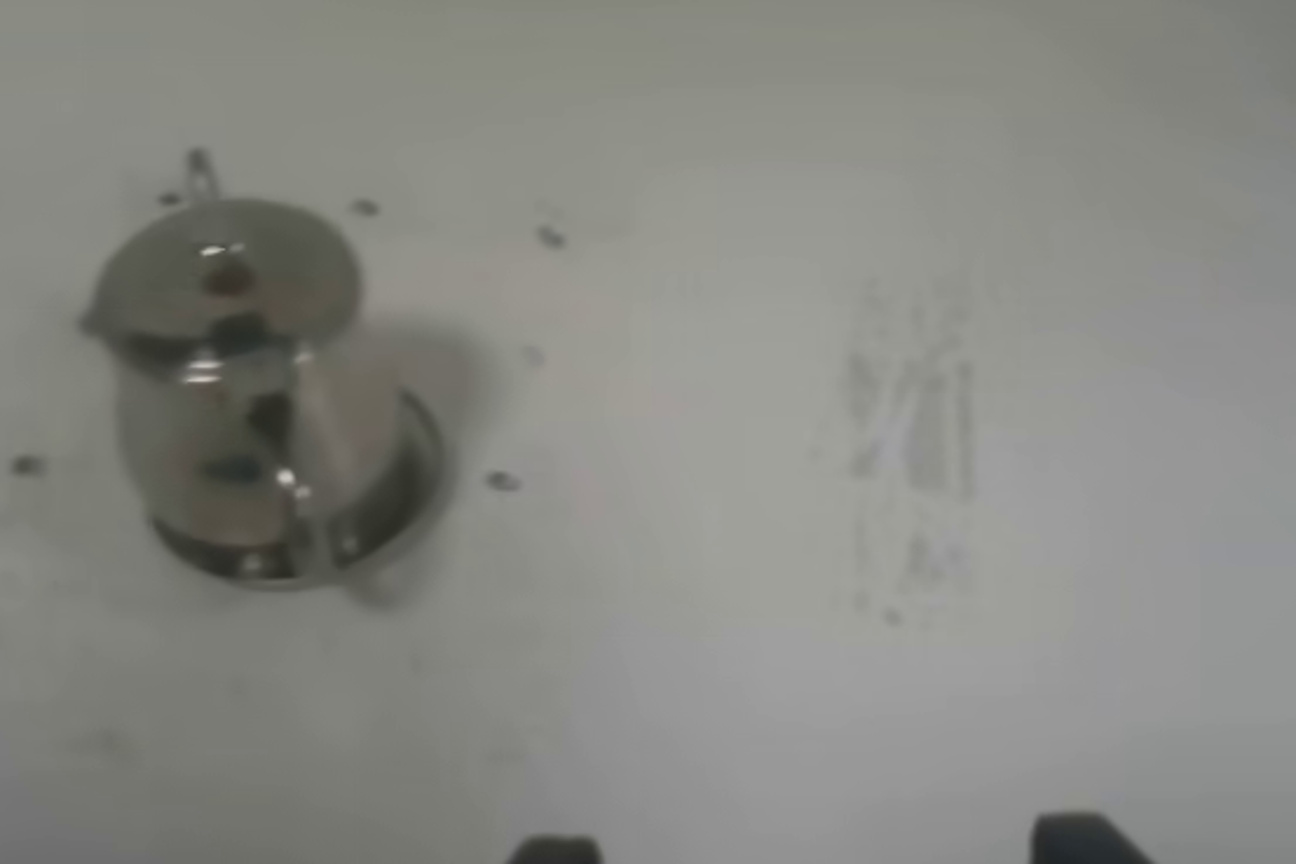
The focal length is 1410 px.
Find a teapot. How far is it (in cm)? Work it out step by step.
Pixel: (247, 389)
Edges: (168, 213), (340, 572)
Size in the image = sqrt((340 - 168)^2 + (572 - 213)^2) = 398 px
Real size ≈ 11.8 cm
Distance from the camera = focal length * real size / size in the image = 1410 * 11.8 / 398 = 41.8 cm
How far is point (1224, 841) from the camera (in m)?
0.399
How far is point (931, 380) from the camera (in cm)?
51.9
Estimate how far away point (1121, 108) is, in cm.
63.5
